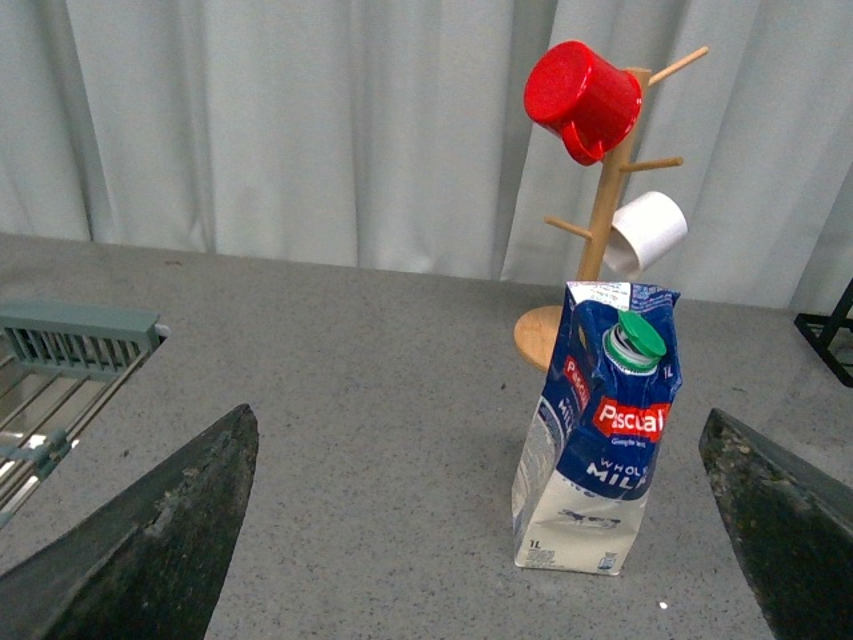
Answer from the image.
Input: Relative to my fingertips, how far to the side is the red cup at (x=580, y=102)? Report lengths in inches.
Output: right 4.2 inches
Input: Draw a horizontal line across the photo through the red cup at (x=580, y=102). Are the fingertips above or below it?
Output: below
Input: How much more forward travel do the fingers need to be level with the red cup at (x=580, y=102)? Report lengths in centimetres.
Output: 34.9 centimetres
